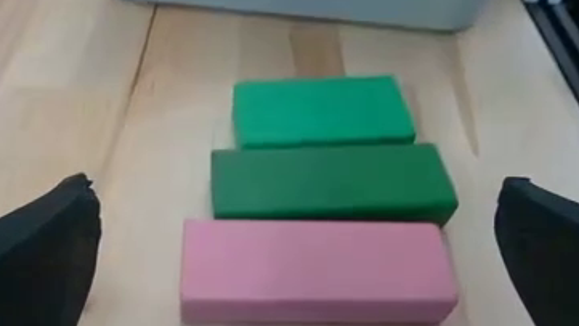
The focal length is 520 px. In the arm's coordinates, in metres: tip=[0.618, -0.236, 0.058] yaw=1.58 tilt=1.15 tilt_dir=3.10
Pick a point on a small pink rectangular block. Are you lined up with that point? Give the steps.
Small pink rectangular block: pixel (299, 272)
Where the gripper would land if it went straight down: (277, 288)
Gap right in the picture ~ 0.006 m
Gap up in the picture ~ 0.005 m
Picture right, in the arm's axes = (cos(yaw), sin(yaw)) = (cos(1.58), sin(1.58)) = (-0.009, 1.000)
Picture up, in the arm's axes = (-sin(yaw), cos(yaw)) = (-1.000, -0.009)
Move = gap right * picture right + gap up * picture up = 0.006 * (-0.009, 1.000) + 0.005 * (-1.000, -0.009) = (-0.005, 0.006) m
Target = tip + move = (0.618, -0.236) + (-0.005, 0.006) = (0.613, -0.230) m
Length of the move = sqrt((-0.005)**2 + 0.006**2) = 0.008 m
Lined up (within 0.02 m)? 0.008 < 0.02, so yes
